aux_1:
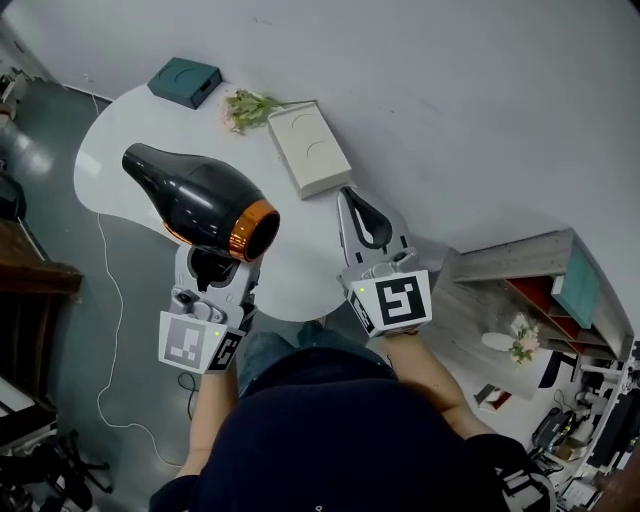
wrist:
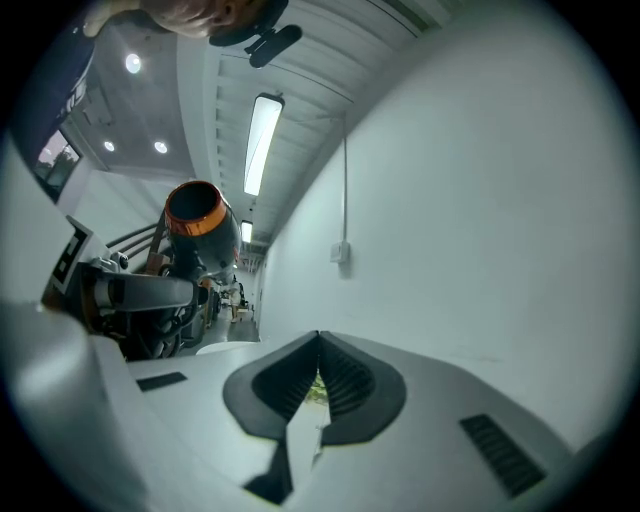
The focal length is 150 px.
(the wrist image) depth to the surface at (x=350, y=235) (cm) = 67
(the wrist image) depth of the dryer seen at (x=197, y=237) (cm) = 11
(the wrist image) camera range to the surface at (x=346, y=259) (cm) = 65
